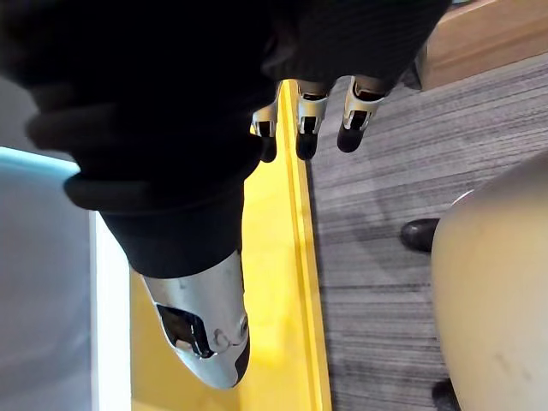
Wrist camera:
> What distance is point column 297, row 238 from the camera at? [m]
It's 0.469 meters away.
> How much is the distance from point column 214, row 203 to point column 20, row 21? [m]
Roughly 0.041 meters in a straight line.
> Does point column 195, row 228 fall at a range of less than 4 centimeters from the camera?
no
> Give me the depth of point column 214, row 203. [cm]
Somewhere near 5.5 centimeters.
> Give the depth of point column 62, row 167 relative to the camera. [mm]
Around 877 millimeters.
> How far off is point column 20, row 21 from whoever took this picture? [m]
Looks like 0.038 meters.
